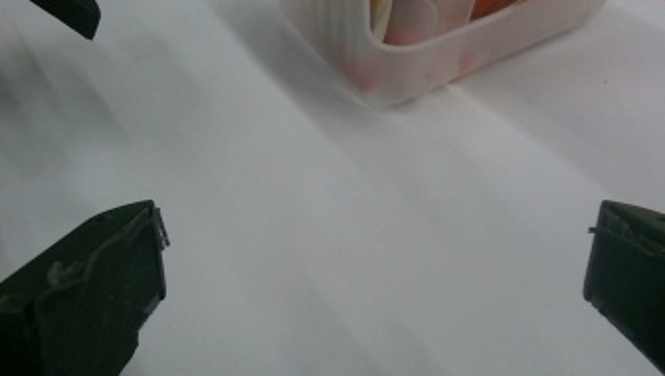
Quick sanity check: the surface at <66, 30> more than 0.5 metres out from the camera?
No.
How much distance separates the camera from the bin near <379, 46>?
0.215 metres.
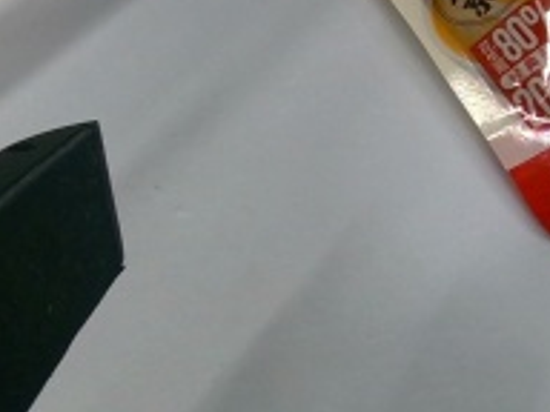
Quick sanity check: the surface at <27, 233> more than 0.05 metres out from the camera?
Yes.
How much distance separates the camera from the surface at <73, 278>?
0.079 metres.
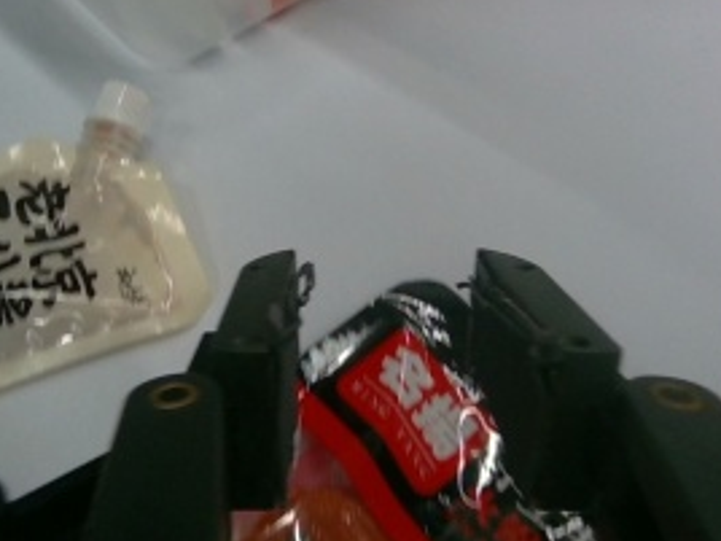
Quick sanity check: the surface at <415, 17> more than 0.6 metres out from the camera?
No.
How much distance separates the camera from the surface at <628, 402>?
0.070 metres.
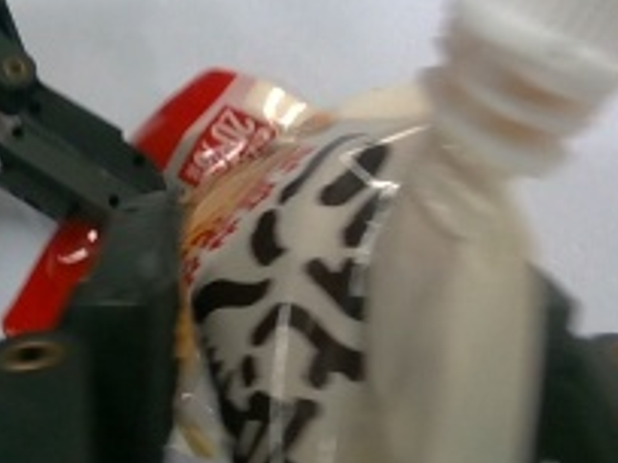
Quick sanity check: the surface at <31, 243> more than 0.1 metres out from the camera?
Yes.
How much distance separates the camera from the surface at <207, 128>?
0.169 metres.
